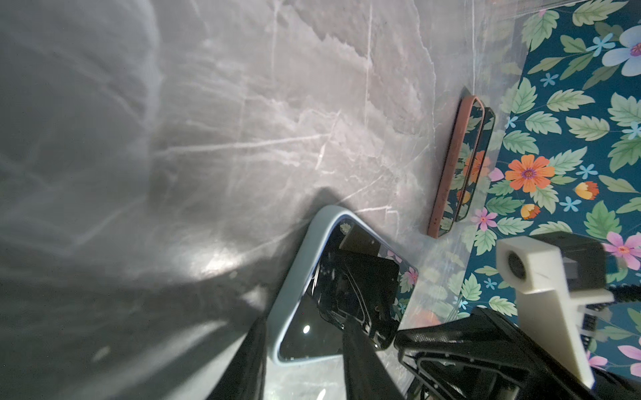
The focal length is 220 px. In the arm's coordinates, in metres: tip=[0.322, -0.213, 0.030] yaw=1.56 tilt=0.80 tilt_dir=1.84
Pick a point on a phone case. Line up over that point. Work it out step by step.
Phone case: at (294, 273)
Going straight down, the gripper lands at: (305, 331)
Error right in the image: about 0.006 m (measured parallel to the ground, though from here the point appears left of the landing spot)
Error up in the image: about 0.017 m
Image right, in the arm's axes = (cos(yaw), sin(yaw)) = (cos(1.56), sin(1.56)) = (0.011, 1.000)
Image up, in the arm's axes = (-sin(yaw), cos(yaw)) = (-1.000, 0.011)
Move = error right * image right + error up * image up = 0.006 * (0.011, 1.000) + 0.017 * (-1.000, 0.011) = (-0.017, 0.006) m
New position = tip + move = (0.322, -0.213) + (-0.017, 0.006) = (0.305, -0.207) m
Distance to move = sqrt((-0.017)^2 + 0.006^2) = 0.018 m
Lined up before moving (within 0.02 m)? 0.018 < 0.02, so yes
